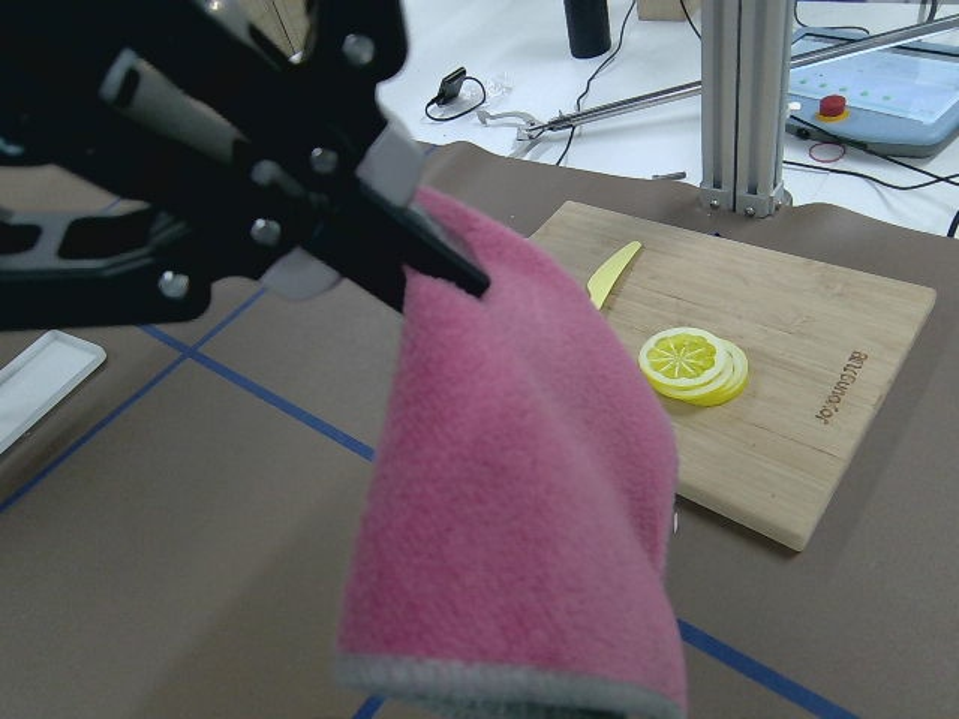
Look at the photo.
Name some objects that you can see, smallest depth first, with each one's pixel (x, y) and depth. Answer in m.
yellow lemon slice: [685, 357], 0.489 m
wooden cutting board: [824, 345], 0.491 m
yellow knife: [601, 283], 0.584 m
white plastic tray: [54, 364], 0.727 m
red emergency stop button: [832, 107], 0.853 m

